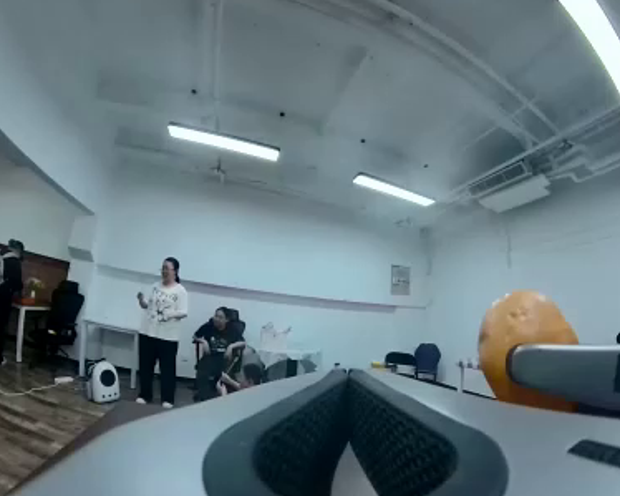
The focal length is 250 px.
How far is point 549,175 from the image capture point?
230.7 centimetres

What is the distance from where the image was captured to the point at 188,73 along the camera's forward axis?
2578mm

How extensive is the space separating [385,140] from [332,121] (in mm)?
827

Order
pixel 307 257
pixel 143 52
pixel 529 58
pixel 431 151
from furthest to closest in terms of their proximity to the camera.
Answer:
pixel 307 257 > pixel 431 151 > pixel 143 52 > pixel 529 58

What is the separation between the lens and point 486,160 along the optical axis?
10.560 ft

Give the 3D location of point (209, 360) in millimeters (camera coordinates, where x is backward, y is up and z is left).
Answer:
(-2997, -1423, 1297)

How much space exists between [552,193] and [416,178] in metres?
2.279

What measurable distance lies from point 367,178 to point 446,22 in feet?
6.523

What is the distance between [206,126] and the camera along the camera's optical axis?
341.8cm

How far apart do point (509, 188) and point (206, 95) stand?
167.58 inches

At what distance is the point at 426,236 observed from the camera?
530.2 cm

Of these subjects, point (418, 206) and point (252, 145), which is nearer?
point (252, 145)

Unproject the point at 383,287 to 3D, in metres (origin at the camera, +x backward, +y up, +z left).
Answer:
(-4.778, -0.799, -1.448)

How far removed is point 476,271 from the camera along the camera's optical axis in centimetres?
393.8

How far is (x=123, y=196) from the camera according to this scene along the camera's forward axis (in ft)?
12.502

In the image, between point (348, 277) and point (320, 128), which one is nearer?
point (320, 128)

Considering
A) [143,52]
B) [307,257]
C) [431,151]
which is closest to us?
[143,52]

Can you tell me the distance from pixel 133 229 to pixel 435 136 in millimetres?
4858

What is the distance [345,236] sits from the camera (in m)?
4.777

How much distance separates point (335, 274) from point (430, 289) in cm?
214.3

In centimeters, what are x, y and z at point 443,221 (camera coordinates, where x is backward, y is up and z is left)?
(-489.4, 57.3, -285.4)

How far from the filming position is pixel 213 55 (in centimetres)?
229.6

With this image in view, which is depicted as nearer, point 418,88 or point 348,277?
point 418,88
